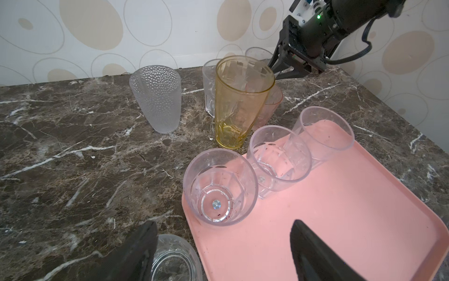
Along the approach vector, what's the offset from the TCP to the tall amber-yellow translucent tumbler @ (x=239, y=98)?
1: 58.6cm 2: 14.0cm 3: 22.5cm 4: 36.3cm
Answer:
2: 14.0cm
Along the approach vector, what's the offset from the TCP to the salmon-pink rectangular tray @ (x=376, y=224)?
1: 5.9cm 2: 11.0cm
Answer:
2: 11.0cm
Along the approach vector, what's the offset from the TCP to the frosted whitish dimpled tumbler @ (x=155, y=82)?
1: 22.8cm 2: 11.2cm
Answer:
1: 22.8cm
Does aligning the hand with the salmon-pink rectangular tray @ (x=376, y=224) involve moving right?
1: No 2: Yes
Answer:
2: Yes
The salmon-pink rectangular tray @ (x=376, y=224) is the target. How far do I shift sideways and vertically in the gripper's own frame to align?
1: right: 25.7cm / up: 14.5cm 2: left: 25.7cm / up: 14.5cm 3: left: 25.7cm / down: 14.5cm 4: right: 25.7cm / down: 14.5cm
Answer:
4: right: 25.7cm / down: 14.5cm
